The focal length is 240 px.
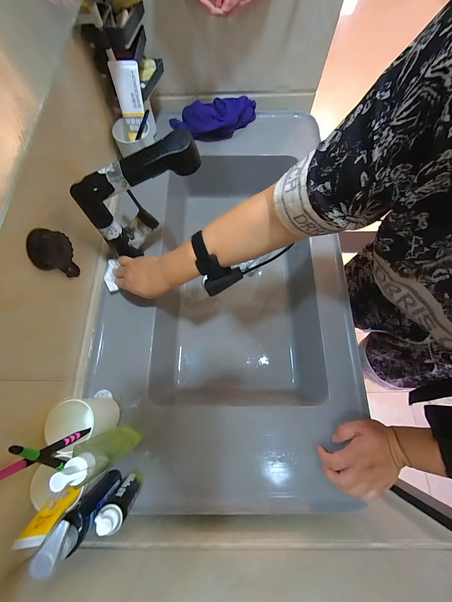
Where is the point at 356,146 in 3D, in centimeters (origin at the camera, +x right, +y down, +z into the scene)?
(11.0, -13.1, 20.1)

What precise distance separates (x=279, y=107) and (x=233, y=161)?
0.214m

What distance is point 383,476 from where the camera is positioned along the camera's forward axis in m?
0.357

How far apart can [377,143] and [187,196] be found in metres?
0.605

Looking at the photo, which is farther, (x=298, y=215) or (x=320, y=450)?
(x=320, y=450)

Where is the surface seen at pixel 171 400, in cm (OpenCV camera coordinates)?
(-10.0, 18.2, 43.5)

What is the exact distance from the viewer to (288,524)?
0.375 metres

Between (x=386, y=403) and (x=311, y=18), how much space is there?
150.3cm

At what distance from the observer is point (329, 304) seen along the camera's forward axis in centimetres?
48.9

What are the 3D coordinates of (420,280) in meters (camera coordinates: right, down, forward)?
(0.219, -0.024, 0.268)

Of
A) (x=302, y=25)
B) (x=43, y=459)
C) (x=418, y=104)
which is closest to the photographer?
(x=418, y=104)

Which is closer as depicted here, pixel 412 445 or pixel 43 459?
pixel 43 459

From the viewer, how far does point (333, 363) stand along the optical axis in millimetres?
446

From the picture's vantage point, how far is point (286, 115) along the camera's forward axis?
65.5 centimetres

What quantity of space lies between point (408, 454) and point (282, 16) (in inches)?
33.18

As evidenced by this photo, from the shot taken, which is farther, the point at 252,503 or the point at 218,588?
the point at 252,503

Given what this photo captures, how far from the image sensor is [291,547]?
33.1cm

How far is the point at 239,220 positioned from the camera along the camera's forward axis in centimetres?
32.5

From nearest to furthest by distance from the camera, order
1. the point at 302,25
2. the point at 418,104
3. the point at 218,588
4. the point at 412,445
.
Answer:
1. the point at 418,104
2. the point at 218,588
3. the point at 412,445
4. the point at 302,25

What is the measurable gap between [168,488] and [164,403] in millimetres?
128

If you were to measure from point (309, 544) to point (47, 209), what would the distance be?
0.636 meters

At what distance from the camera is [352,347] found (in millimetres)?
456

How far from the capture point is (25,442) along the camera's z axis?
0.977ft
